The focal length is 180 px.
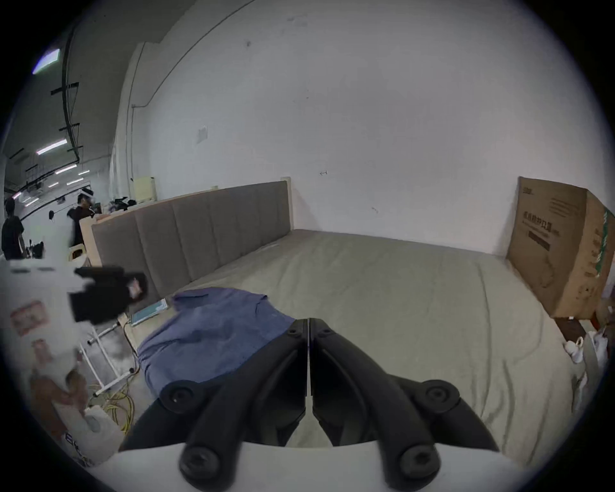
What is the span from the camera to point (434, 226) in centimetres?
87.5

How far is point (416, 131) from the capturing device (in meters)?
0.743

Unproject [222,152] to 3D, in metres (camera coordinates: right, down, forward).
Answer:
(-0.811, -0.895, 1.462)

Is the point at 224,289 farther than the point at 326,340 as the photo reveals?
Yes

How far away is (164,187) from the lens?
239.9 centimetres

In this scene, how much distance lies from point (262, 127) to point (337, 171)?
701 mm

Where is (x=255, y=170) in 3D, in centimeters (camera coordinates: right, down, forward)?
(-41.8, -60.9, 134.4)

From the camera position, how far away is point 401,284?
578 mm

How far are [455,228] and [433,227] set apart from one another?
5.32 inches

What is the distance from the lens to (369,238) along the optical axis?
104.8 centimetres

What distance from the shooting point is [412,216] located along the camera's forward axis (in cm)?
92.4

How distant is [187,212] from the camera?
62.1 cm

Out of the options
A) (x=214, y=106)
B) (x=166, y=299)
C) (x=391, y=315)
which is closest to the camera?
(x=391, y=315)

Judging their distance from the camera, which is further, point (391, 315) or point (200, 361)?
point (391, 315)

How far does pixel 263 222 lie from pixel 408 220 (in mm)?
845

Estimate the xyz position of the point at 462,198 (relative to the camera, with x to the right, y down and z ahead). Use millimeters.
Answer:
(848, -263, 740)

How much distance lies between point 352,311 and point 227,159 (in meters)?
1.634

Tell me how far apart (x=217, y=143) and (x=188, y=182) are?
32.38 inches

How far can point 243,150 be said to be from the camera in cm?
132.9

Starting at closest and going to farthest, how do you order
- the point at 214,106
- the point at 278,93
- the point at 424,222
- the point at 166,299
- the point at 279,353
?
1. the point at 279,353
2. the point at 166,299
3. the point at 424,222
4. the point at 278,93
5. the point at 214,106

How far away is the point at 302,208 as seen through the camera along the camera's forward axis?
4.147 ft

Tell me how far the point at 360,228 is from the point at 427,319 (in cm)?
76.5

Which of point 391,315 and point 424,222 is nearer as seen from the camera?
point 391,315
